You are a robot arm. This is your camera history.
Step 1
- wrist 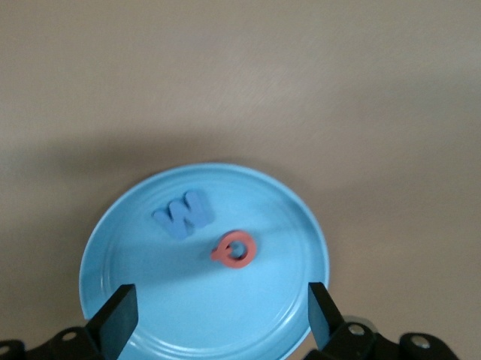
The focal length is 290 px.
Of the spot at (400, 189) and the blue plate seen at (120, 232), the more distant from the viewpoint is the spot at (400, 189).
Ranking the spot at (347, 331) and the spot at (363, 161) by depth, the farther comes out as the spot at (363, 161).
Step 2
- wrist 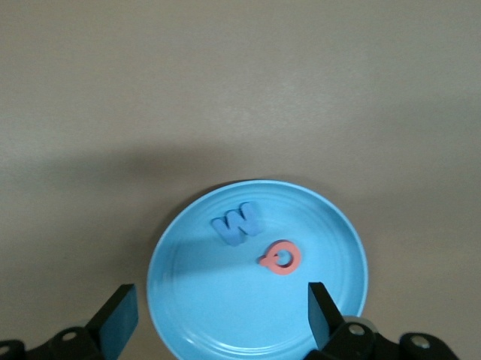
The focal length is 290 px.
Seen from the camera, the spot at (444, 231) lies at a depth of 11.4 in.
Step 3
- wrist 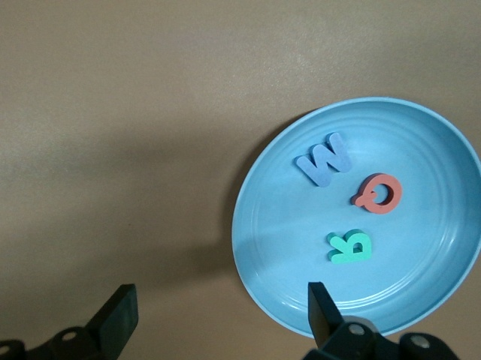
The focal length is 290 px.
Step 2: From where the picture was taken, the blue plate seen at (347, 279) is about 10.9 in away.
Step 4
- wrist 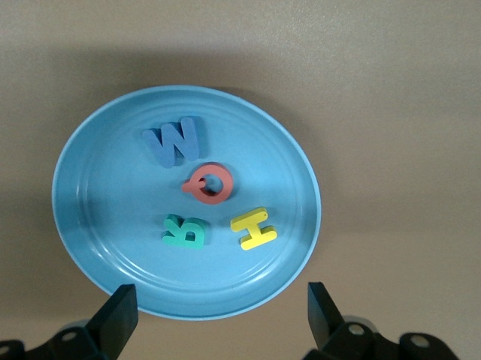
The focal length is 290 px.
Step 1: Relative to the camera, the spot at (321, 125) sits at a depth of 9.6 in.
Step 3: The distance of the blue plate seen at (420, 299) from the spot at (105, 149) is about 11.2 in.
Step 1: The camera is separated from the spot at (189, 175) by 8.7 in.
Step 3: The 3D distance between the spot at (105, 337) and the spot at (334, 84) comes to 8.3 in.
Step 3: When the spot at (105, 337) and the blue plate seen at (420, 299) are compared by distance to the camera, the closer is the spot at (105, 337).
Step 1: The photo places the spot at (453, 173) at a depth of 10.7 in.
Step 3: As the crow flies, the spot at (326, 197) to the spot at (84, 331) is 7.2 in.
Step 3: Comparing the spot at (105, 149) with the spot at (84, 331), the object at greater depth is the spot at (105, 149).
